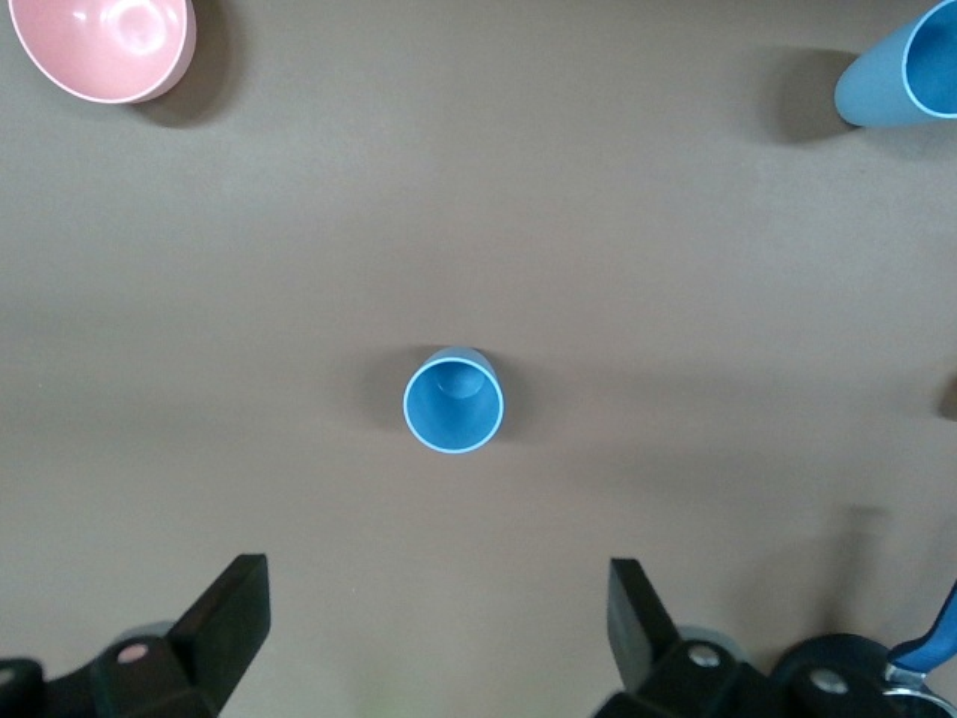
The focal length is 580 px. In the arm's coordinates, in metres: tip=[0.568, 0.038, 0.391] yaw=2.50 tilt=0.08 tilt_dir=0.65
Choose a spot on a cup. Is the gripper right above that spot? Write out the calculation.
Cup: at (453, 403)
Where the gripper would land: (473, 362)
Offset right in the picture ≈ -0.021 m
Offset up in the picture ≈ -0.053 m
Picture right, in the arm's axes = (cos(yaw), sin(yaw)) = (cos(2.50), sin(2.50)) = (-0.801, 0.598)
Picture up, in the arm's axes = (-sin(yaw), cos(yaw)) = (-0.598, -0.801)
Move = offset right · picture right + offset up · picture up = -0.021 · (-0.801, 0.598) + (-0.053) · (-0.598, -0.801) = (0.049, 0.030) m
Goal = tip + move = (0.568, 0.038) + (0.049, 0.030) = (0.617, 0.068) m
Distance to move = √(0.049² + 0.030²) = 0.057 m
Lined up (within 0.02 m)? 0.057 ≥ 0.02, so no
